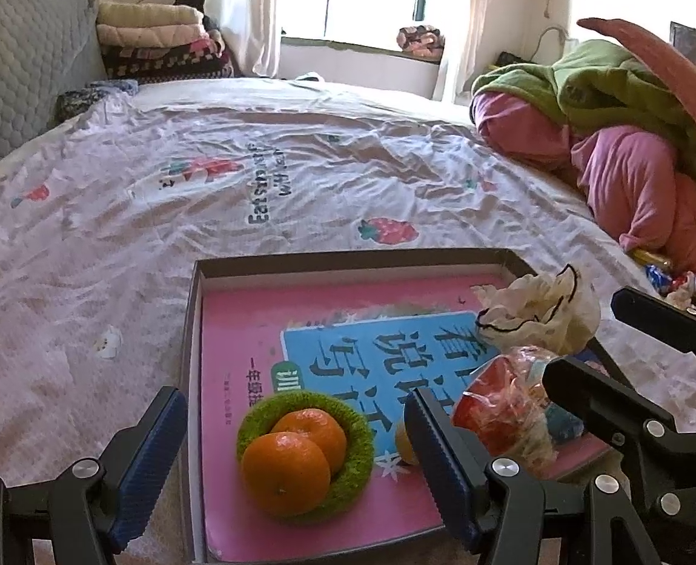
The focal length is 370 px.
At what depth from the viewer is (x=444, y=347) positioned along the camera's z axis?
0.910 feet

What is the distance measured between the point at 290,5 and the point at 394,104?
2328 millimetres

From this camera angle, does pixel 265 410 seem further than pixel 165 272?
No

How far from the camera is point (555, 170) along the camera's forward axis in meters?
0.822

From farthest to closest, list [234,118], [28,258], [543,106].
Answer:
[543,106], [234,118], [28,258]

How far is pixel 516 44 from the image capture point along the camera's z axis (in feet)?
8.472

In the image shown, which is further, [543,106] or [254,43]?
[254,43]

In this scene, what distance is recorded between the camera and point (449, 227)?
18.22 inches

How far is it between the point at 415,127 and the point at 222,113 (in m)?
0.447

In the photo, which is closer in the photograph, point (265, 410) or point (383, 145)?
point (265, 410)

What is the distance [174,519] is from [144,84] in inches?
72.09

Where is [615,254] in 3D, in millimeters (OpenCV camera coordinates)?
(468, -51, 526)

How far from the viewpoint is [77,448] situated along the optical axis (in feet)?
0.509

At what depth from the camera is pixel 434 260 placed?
1.137 ft

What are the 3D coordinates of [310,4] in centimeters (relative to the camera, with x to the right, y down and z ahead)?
(-23.9, -245.8, 262.5)

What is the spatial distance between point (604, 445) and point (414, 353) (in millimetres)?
167

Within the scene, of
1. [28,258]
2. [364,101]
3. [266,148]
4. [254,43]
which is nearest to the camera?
[28,258]

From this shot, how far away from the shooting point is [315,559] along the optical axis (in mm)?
121

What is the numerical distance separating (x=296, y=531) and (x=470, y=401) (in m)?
0.108

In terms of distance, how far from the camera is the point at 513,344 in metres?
0.254

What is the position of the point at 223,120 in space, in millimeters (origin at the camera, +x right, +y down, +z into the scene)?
(-251, -344, 701)

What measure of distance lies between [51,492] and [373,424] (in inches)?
7.26

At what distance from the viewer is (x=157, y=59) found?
133.0 cm
